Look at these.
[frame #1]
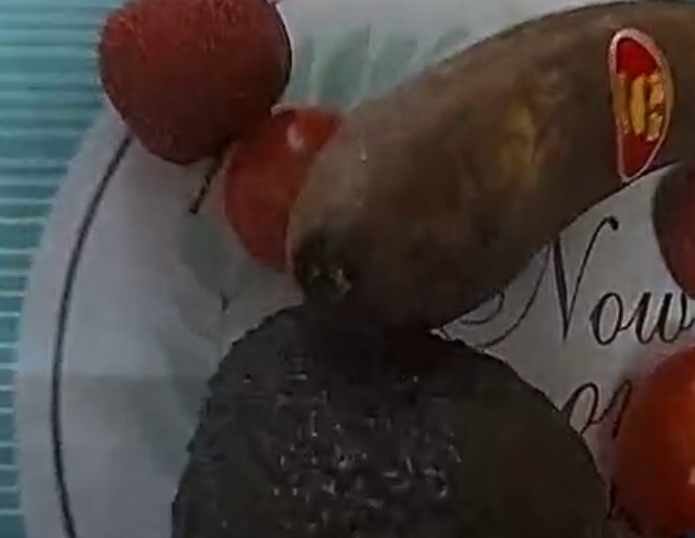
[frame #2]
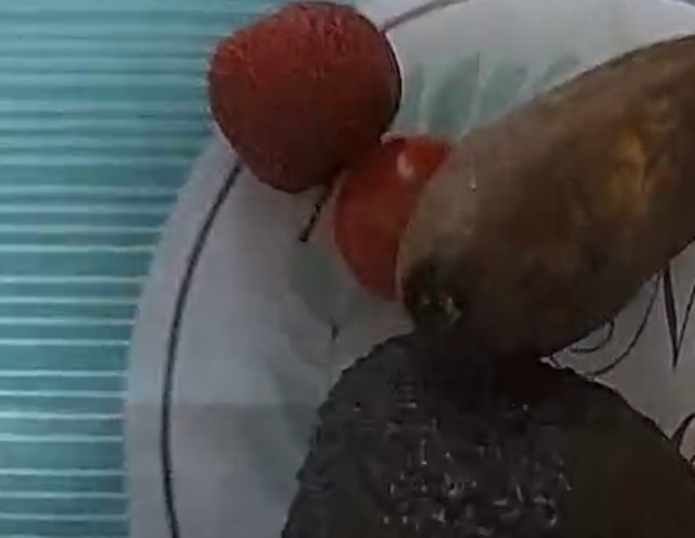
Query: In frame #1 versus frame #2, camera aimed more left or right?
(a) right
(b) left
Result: a
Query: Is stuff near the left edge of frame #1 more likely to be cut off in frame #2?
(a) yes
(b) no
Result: b
